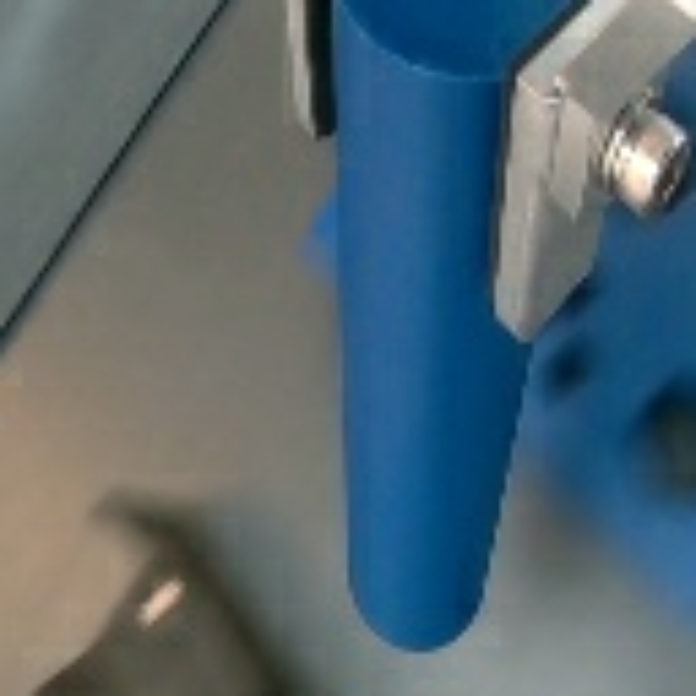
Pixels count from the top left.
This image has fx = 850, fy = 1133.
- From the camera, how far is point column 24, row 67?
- 49.8 cm.
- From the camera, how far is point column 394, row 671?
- 42.4 cm.
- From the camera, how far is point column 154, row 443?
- 48.9 cm.
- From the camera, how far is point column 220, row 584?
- 43.7 cm.
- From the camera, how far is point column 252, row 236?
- 48.9 cm.
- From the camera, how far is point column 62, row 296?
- 52.5 cm.
